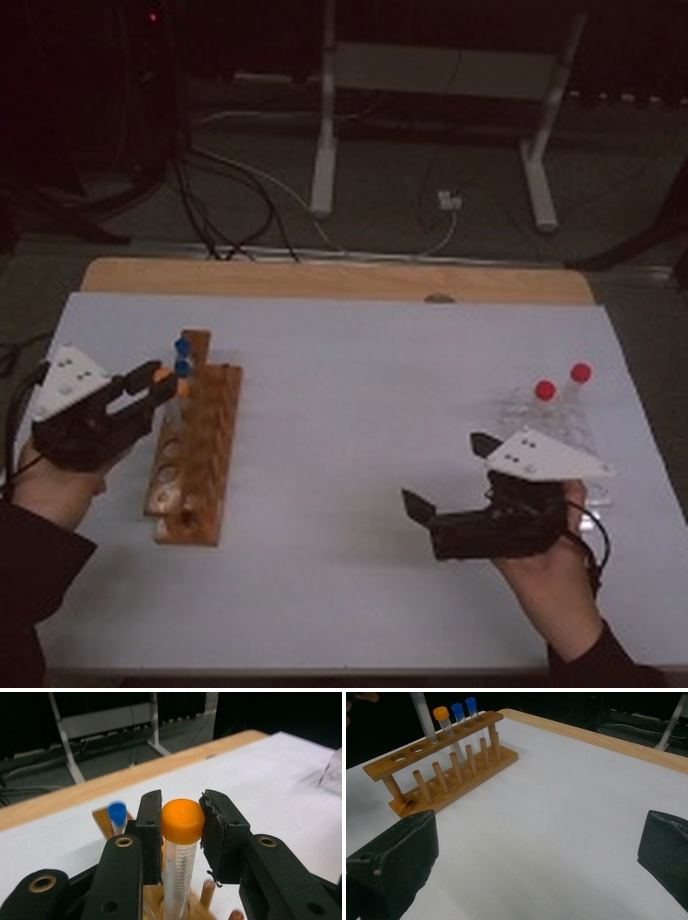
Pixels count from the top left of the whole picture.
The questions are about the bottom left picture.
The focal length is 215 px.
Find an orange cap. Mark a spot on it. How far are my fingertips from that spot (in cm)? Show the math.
Where the fingertips would meet: pixel (181, 805), depth ≈ 11.2 cm
Orange cap: pixel (181, 818), depth ≈ 8.5 cm
Ahead = object depth − fingertip depth = 8.5 − 11.2 = -2.7 cm
Right of the fingertips ≈ -0.2 cm
Down from the fingertips ≈ 0.5 cm
Distance = √(ahead² + right² + down²) = √((-2.7)² + (-0.2)² + 0.5²) = 2.8 cm
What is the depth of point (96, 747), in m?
1.98
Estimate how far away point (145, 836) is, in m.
0.07
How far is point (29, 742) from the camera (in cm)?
185.7
